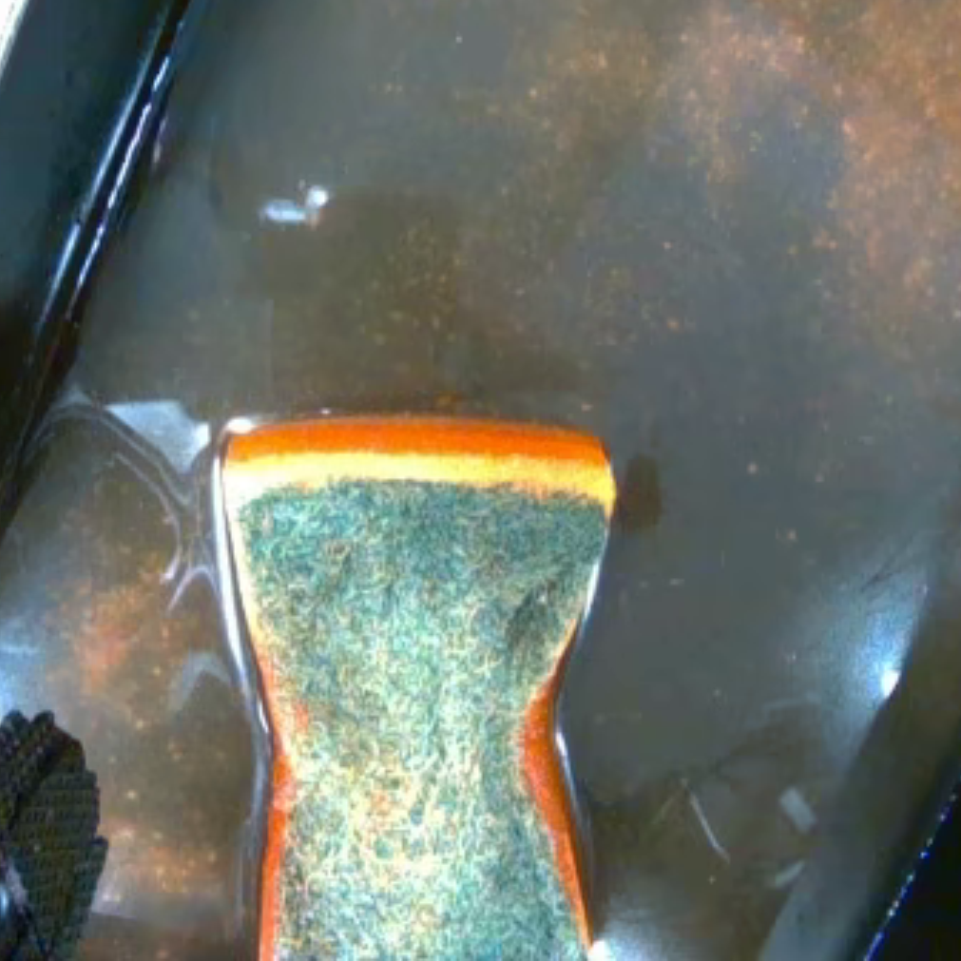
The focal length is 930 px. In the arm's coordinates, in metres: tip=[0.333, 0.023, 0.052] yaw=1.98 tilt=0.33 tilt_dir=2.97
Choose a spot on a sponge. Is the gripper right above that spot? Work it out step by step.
Sponge: at (409, 645)
Spot straight below the gripper: (495, 646)
Gap right in the picture ≈ -0.012 m
Gap up in the picture ≈ 0.001 m
Picture right, in the arm's axes = (cos(yaw), sin(yaw)) = (cos(1.98), sin(1.98)) = (-0.398, 0.917)
Picture up, in the arm's axes = (-sin(yaw), cos(yaw)) = (-0.917, -0.398)
Move = gap right · picture right + gap up · picture up = -0.012 · (-0.398, 0.917) + 0.001 · (-0.917, -0.398) = (0.004, -0.011) m
Goal = tip + move = (0.333, 0.023) + (0.004, -0.011) = (0.337, 0.012) m
Distance to move = √(0.004² + (-0.011)²) = 0.012 m
Lined up (within 0.02 m)? 0.012 < 0.02, so yes
